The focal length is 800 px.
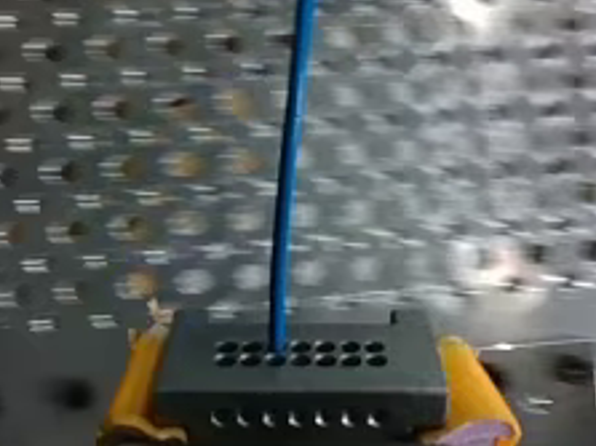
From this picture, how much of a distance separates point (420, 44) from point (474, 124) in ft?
0.109

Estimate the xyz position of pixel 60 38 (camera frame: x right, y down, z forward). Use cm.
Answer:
(-7.9, -6.1, 26.7)

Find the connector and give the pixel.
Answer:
(300, 367)

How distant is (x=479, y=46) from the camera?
0.922 feet

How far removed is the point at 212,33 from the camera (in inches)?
10.73

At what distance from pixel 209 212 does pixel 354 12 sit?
84 millimetres

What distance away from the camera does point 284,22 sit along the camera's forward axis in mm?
275

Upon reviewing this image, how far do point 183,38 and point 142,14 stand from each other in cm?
1.5

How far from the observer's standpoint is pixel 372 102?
0.278m

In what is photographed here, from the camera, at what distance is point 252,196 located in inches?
10.74

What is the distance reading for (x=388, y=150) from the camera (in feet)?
0.912

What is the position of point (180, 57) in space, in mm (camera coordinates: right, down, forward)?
(-40, -56, 271)

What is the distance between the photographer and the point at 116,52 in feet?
0.883

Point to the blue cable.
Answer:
[295, 129]

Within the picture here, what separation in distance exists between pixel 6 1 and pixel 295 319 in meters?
0.142

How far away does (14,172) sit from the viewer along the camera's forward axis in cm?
26.6
